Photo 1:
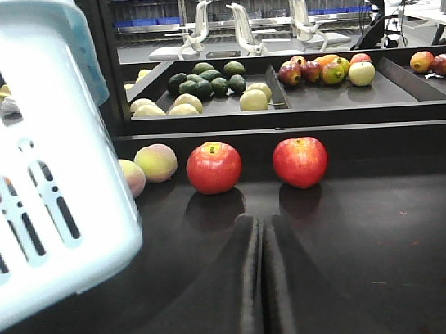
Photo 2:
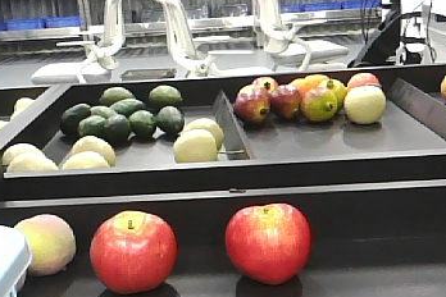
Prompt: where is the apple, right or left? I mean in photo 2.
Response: left

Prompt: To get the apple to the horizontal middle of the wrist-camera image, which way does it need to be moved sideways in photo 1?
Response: left

